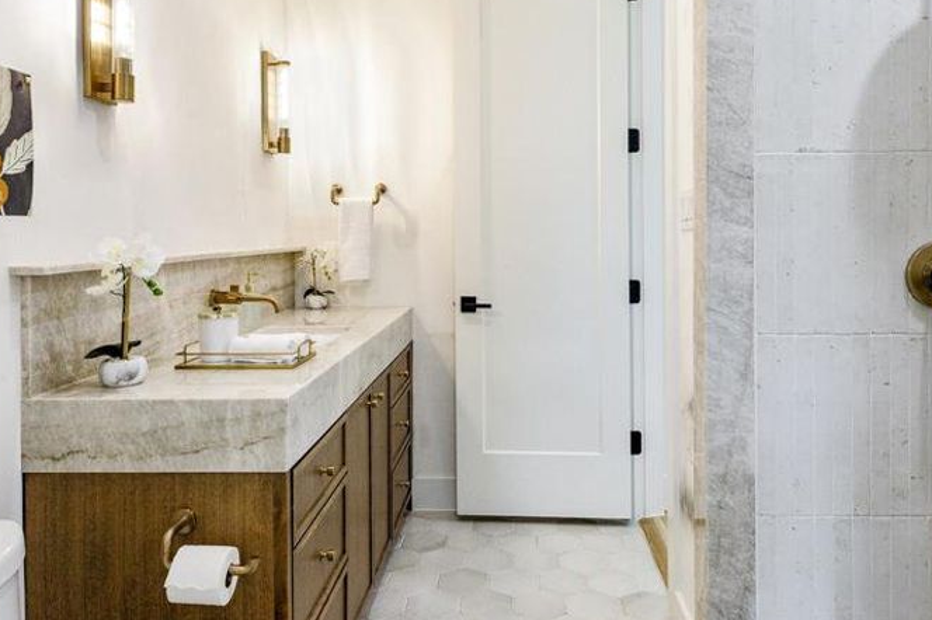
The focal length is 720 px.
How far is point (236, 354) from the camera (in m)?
1.847
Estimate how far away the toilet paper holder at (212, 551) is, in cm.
141.8
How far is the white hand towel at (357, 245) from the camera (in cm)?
309.6
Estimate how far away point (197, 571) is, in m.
1.318
